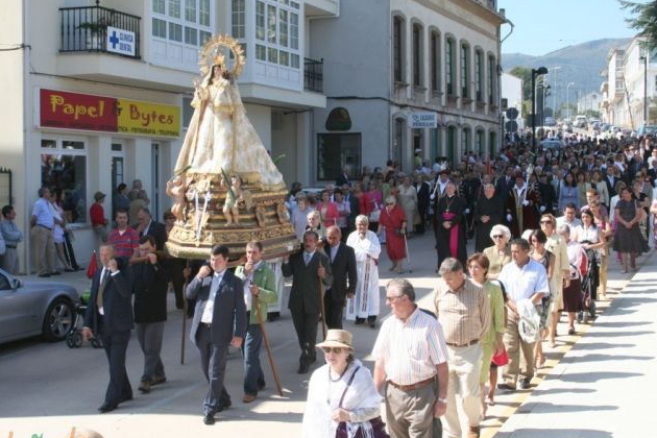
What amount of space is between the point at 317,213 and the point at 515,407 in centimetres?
480

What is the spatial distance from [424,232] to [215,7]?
331 inches

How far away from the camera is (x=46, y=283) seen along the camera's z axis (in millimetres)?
12678

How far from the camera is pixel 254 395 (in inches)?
374

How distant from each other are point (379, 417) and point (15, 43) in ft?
49.1

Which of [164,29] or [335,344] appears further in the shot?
[164,29]

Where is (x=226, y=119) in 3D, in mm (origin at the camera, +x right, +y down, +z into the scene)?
(-1303, -1277, 11693)

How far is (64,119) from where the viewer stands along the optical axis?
19235mm

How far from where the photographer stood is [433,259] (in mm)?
20206

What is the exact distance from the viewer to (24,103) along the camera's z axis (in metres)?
18.4

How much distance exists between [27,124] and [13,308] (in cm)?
750

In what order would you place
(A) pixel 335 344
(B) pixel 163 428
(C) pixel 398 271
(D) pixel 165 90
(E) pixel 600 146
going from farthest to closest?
(E) pixel 600 146 → (D) pixel 165 90 → (C) pixel 398 271 → (B) pixel 163 428 → (A) pixel 335 344

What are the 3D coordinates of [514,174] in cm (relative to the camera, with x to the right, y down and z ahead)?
(438, -104, 2159)

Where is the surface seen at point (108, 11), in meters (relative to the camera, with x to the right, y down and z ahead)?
(-4.75, -4.48, 19.70)

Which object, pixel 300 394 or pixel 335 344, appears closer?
pixel 335 344

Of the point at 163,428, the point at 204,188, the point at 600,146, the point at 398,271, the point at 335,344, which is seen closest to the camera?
the point at 335,344

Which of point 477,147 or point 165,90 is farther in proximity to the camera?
point 477,147

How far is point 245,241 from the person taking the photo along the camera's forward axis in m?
11.2

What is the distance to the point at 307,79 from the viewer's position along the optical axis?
3023 cm

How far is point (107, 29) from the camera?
19328 millimetres

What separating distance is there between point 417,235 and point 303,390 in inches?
614

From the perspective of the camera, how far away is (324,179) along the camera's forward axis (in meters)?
32.1

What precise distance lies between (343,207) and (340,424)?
14691 mm
